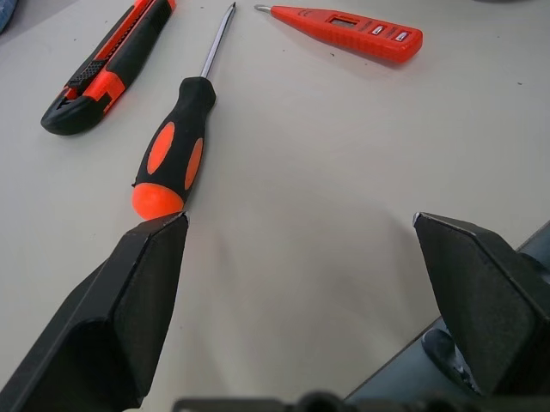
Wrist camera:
[request] Tell me how far into the scene pixel (533,219) sits, measured from the camera.
[reply] about 0.114 meters
[request] Which of these is closer to the viewer: pixel (289,157) or pixel (255,304)?
[reply] pixel (255,304)
[request] How far from pixel (84,101) is pixel (151,53)?
[reply] about 0.060 meters
[request] At what distance from the camera does pixel (151,53) appear?
[reply] about 0.223 meters
[request] Quick check: how far is pixel (289,157) from pixel (161,228)?
[reply] about 0.079 meters
[request] Give an estimate of the distance between pixel (187,160) and pixel (255,304).
[reply] about 0.070 meters
